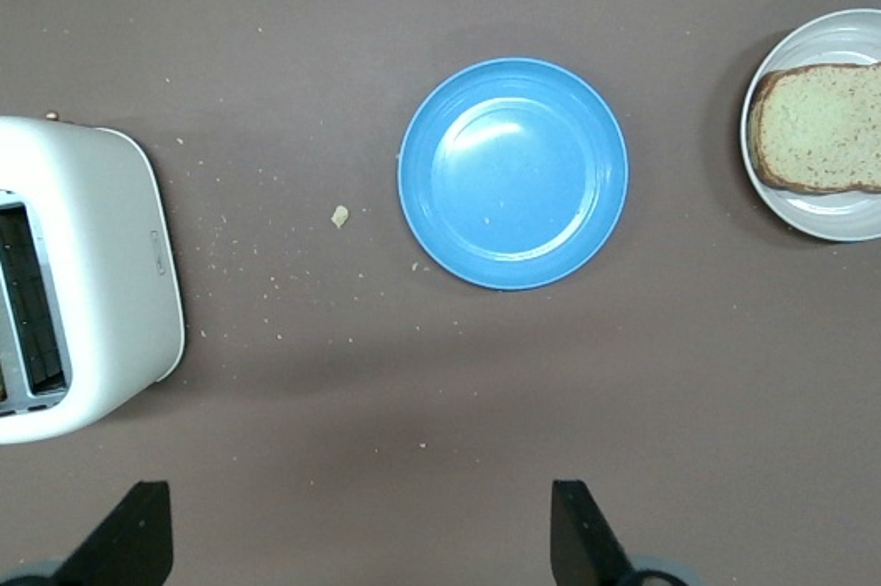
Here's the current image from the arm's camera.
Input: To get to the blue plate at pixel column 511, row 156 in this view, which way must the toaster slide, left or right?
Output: Right.
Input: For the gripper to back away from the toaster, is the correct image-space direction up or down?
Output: Down.
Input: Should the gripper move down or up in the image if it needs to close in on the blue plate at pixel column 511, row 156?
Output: Up.
